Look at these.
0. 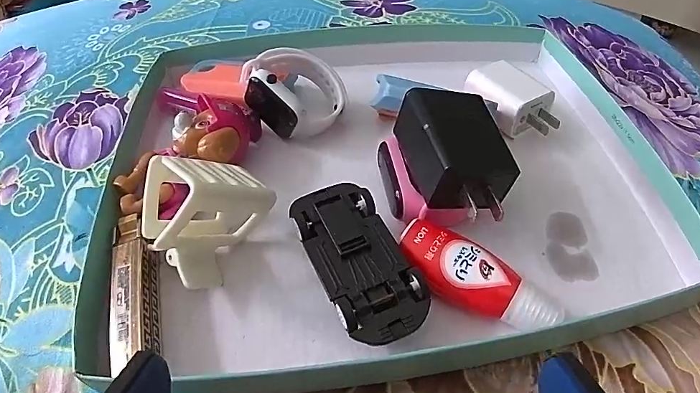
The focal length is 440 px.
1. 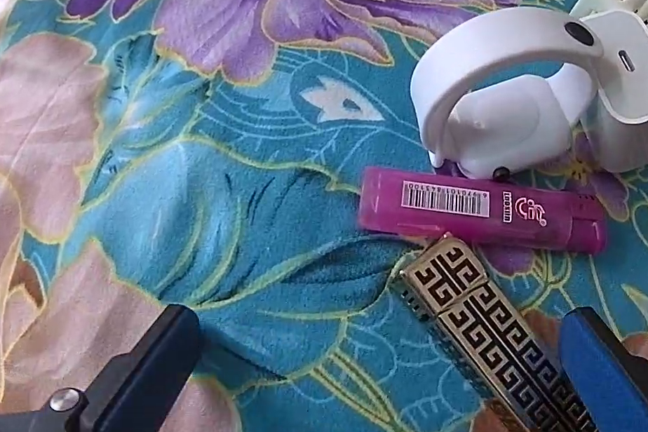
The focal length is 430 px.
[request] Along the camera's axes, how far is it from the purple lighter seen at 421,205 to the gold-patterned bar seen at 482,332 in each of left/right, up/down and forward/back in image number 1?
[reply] 1.5 centimetres right, 3.2 centimetres down, 1.8 centimetres back
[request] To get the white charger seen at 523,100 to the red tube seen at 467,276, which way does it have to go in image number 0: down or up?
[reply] Down
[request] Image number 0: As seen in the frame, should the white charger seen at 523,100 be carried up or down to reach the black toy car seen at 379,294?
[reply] Down
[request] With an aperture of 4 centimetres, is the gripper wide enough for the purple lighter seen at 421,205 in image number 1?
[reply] Yes
